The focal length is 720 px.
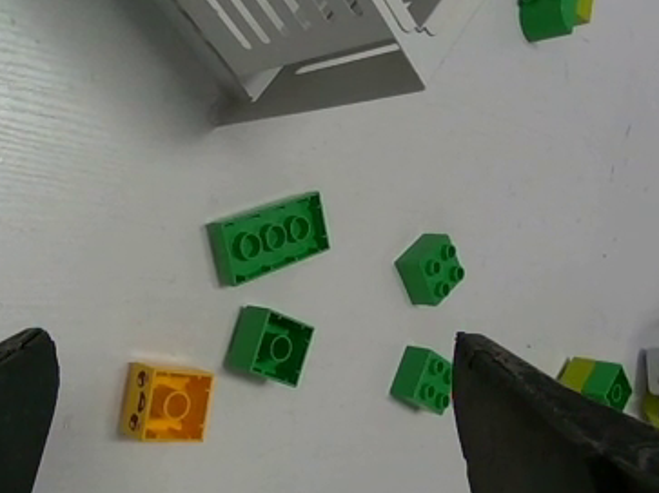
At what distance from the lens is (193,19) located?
0.993 ft

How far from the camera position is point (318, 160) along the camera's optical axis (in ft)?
1.270

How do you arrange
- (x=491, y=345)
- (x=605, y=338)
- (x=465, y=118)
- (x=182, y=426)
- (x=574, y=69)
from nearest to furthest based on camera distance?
(x=491, y=345) → (x=182, y=426) → (x=465, y=118) → (x=574, y=69) → (x=605, y=338)

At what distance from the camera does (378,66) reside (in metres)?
0.270

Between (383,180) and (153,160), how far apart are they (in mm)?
151

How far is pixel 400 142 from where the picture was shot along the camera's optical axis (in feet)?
1.412

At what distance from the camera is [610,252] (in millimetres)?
612

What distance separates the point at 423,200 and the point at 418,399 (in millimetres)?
121

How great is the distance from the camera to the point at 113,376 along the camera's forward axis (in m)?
0.309

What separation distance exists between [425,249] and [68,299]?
216mm

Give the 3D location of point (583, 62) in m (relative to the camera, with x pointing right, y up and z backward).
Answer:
(0.195, 0.142, -0.569)

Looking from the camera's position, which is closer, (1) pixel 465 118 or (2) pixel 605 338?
(1) pixel 465 118

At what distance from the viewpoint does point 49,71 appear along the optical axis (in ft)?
0.938

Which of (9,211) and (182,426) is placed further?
(182,426)

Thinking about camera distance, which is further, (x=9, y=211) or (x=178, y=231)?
(x=178, y=231)

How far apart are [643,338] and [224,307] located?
45.9 cm

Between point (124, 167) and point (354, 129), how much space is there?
14.4 centimetres

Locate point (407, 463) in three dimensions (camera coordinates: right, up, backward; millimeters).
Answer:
(48, -135, -445)

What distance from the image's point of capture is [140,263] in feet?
1.039

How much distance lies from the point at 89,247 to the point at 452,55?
0.890ft

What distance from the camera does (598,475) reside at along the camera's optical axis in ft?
0.270

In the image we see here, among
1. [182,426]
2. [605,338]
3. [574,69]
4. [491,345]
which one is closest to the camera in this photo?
[491,345]

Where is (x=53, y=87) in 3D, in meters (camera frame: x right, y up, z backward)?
(-0.114, 0.065, -0.287)
